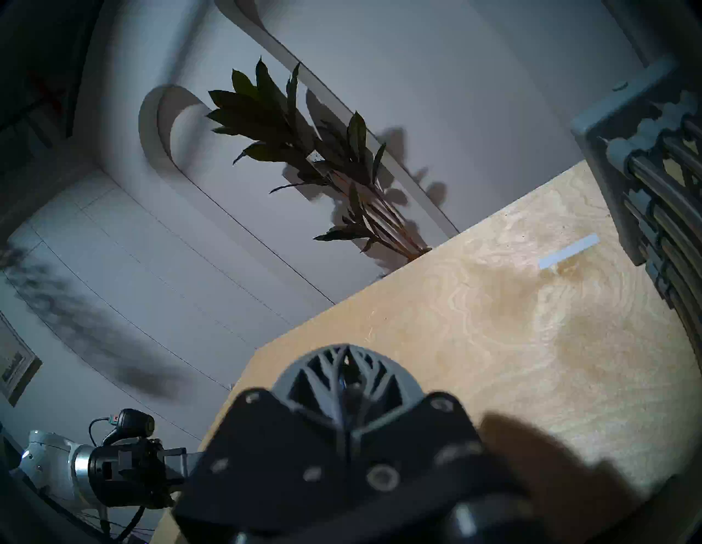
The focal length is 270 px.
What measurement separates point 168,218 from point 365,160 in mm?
1773

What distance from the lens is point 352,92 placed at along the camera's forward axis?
1331mm

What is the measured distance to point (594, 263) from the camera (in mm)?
144

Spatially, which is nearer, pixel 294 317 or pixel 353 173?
pixel 353 173

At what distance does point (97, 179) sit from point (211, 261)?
1224 millimetres

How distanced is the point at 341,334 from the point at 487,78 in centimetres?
140.6

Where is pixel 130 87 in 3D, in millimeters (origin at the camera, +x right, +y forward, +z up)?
(-1453, 1413, 1230)

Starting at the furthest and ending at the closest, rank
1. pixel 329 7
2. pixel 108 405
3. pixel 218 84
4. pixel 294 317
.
pixel 294 317 > pixel 108 405 > pixel 218 84 > pixel 329 7

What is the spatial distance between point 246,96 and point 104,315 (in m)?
1.77

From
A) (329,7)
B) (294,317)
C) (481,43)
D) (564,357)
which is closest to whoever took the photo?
(564,357)

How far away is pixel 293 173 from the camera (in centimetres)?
152.2

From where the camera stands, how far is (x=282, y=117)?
3.879 ft

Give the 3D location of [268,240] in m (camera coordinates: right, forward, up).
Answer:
(-0.660, 2.208, 0.259)

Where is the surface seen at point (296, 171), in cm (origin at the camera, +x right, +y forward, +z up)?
(-29.5, 149.8, 57.4)

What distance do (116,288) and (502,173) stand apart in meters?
2.66

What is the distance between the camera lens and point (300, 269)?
2.32 metres

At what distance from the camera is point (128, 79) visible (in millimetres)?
1375

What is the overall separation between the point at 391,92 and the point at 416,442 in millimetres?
1559

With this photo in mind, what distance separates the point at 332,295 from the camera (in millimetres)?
2433

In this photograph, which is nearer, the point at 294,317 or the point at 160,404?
the point at 160,404

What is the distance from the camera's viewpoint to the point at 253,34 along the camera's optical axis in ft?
3.69

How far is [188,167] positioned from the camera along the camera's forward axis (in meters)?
1.96

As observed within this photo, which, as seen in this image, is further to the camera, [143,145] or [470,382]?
[143,145]
